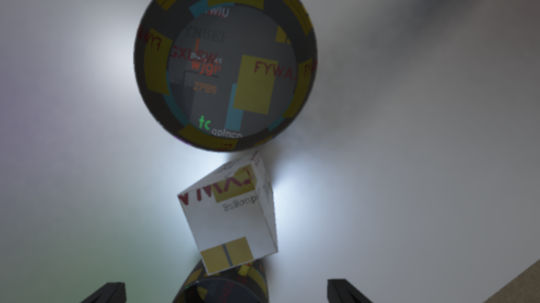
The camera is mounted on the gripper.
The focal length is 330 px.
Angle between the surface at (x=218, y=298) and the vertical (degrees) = 90
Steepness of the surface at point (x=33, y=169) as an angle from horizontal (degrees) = 0
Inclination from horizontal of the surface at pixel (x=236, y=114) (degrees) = 0
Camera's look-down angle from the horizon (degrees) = 87
